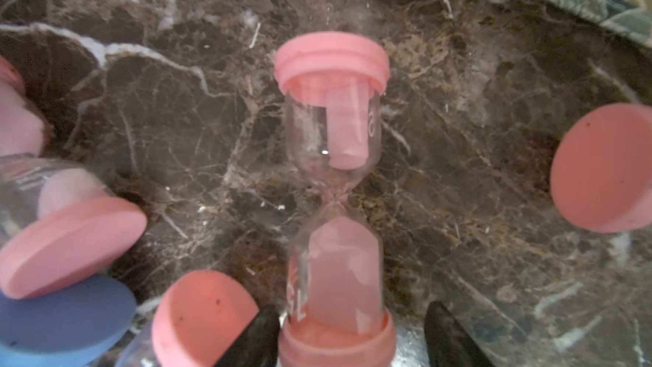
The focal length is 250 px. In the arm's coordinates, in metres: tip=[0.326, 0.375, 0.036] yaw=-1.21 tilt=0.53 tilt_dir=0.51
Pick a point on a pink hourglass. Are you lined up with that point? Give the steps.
Pink hourglass: at (330, 366)
Where the gripper would land: (354, 317)
Error right in the picture ~ -0.006 m
Error up in the picture ~ -0.004 m
Picture right, in the arm's axes = (cos(yaw), sin(yaw)) = (cos(-1.21), sin(-1.21)) = (0.353, -0.936)
Picture up, in the arm's axes = (-sin(yaw), cos(yaw)) = (0.936, 0.353)
Move = error right * picture right + error up * picture up = -0.006 * (0.353, -0.936) + (-0.004) * (0.936, 0.353) = (-0.006, 0.004) m
Goal = tip + move = (0.326, 0.375) + (-0.006, 0.004) = (0.320, 0.379) m
Distance to move = sqrt((-0.006)**2 + 0.004**2) = 0.007 m
Lined up (within 0.02 m)? 0.007 < 0.02, so yes
